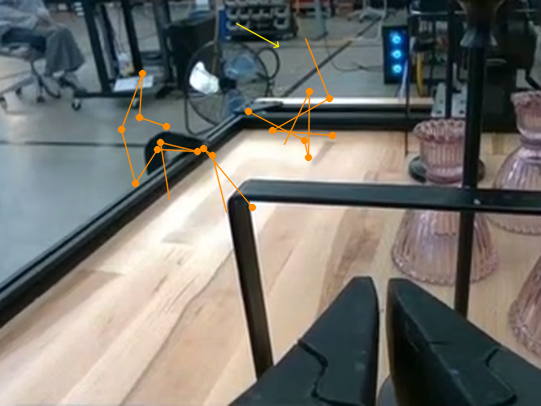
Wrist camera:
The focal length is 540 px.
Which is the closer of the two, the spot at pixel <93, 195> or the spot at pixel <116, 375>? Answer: The spot at pixel <116, 375>
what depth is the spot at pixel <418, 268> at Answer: Approx. 332 mm
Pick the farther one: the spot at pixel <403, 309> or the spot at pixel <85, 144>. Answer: The spot at pixel <85, 144>
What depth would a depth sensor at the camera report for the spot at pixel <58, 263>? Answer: Approx. 445 mm
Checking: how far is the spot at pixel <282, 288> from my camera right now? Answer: Approx. 373 mm
